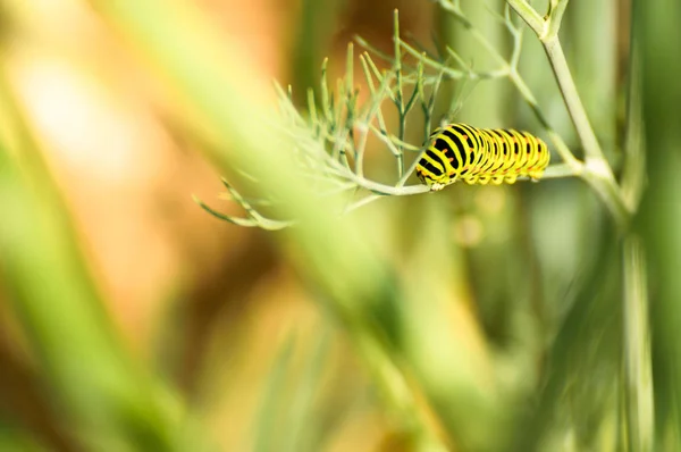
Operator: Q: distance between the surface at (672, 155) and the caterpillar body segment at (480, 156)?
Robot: 0.065 m
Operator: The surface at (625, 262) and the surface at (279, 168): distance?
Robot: 0.114 m
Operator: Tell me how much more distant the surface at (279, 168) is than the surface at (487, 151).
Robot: 0.086 m
